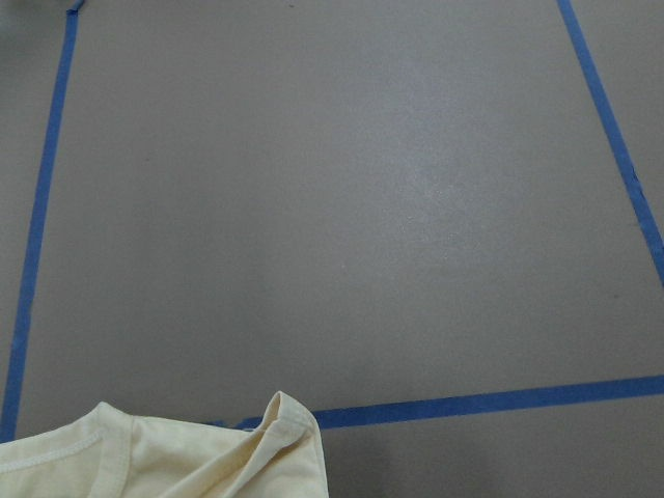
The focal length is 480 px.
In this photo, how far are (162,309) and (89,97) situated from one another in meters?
0.189

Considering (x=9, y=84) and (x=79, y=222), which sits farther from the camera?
(x=9, y=84)

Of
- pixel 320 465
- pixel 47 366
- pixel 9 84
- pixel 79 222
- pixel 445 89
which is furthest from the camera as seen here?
pixel 9 84

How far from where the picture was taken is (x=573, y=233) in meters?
0.301

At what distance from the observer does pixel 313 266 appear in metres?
0.304

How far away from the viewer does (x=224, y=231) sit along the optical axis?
317mm

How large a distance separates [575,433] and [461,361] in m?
0.068

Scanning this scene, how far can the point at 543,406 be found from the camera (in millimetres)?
263

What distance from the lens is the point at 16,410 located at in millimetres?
279

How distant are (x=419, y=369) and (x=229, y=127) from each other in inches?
8.46

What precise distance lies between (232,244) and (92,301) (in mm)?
94

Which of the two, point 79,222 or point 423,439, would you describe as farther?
point 79,222

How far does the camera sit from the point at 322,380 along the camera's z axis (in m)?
0.276

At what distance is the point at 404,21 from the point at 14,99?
31.2cm

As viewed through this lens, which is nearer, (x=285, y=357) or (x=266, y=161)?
(x=285, y=357)

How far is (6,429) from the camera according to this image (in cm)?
27.6

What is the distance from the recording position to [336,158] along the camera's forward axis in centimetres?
33.4

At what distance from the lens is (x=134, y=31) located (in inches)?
15.51

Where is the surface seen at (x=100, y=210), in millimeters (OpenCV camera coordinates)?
(-160, -26, 329)

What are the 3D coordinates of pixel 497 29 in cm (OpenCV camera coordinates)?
(12.7, -16.9, 37.1)

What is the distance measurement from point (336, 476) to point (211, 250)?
156 mm

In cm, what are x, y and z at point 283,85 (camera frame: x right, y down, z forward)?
(-3.7, -12.2, 36.2)

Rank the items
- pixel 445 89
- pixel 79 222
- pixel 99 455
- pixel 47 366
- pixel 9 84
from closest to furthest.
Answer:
pixel 99 455 < pixel 47 366 < pixel 79 222 < pixel 445 89 < pixel 9 84
